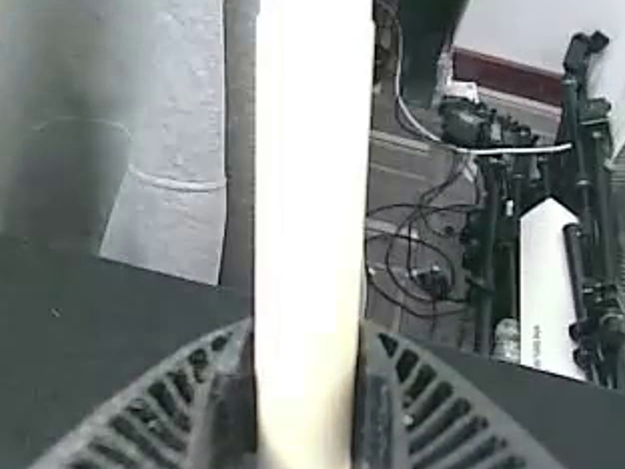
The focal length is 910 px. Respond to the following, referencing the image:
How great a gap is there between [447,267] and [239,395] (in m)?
1.301

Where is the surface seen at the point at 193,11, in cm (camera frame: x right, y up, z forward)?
(-7.2, 13.5, 54.6)

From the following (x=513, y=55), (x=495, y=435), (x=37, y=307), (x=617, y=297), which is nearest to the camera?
(x=495, y=435)

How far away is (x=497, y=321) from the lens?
1268 mm

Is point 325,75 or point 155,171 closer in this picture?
point 325,75

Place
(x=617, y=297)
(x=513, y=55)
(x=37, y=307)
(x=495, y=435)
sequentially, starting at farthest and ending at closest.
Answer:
(x=513, y=55) → (x=617, y=297) → (x=37, y=307) → (x=495, y=435)

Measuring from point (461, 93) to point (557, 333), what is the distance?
59.0 cm

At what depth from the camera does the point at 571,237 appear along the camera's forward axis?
1.261 meters

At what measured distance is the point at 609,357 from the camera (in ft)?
3.758

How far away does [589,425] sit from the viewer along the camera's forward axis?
45.1 cm

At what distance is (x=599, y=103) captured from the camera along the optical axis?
1452 mm

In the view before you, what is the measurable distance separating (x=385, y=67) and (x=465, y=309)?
1.913 feet

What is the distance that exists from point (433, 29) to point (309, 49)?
172.6 centimetres

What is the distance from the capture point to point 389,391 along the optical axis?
11.7 cm

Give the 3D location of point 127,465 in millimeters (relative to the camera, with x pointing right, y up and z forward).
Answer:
(-20, -26, 103)

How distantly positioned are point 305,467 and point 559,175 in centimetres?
133.4

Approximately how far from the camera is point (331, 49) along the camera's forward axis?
11.1 centimetres

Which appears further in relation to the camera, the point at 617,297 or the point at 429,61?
the point at 429,61

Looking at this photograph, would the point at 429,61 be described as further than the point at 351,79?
Yes

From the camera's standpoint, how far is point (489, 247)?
4.447ft

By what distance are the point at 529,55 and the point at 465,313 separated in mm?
624

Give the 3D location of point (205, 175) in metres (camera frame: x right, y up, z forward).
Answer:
(-0.070, 0.039, 0.601)

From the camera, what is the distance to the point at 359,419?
0.125m
